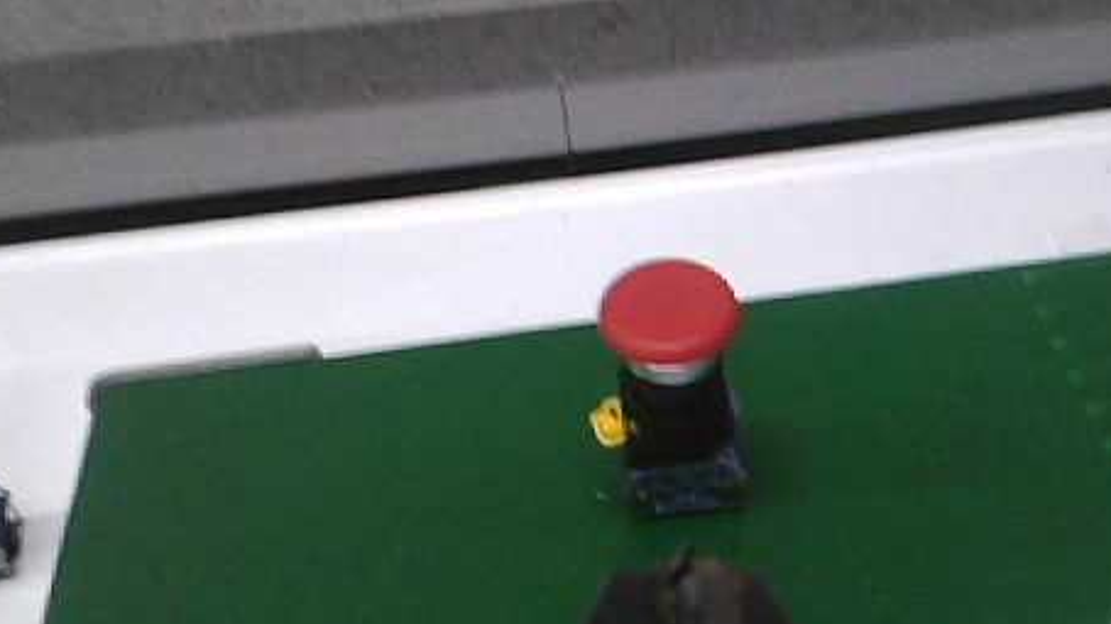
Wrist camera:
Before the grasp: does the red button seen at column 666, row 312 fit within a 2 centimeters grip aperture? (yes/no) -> no
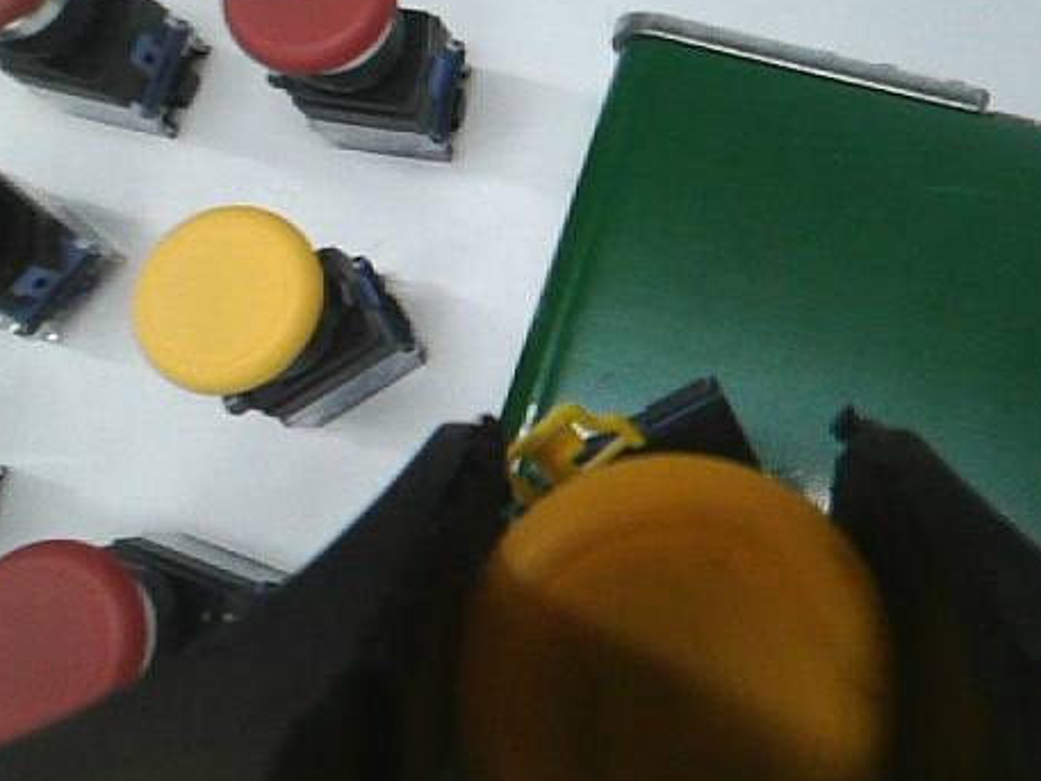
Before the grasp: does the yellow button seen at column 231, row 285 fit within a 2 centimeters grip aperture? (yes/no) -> no
